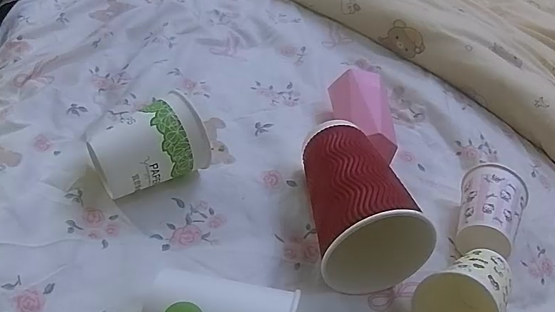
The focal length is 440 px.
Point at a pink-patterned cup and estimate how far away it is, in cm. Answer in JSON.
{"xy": [490, 205], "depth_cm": 32.3}
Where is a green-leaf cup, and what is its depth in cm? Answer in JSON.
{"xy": [150, 155], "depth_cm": 32.5}
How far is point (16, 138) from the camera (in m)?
0.364
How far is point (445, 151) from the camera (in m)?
0.444
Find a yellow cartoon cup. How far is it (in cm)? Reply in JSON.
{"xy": [465, 305], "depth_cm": 26.0}
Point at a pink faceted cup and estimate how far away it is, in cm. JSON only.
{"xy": [361, 101], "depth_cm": 40.5}
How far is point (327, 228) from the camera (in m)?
0.296
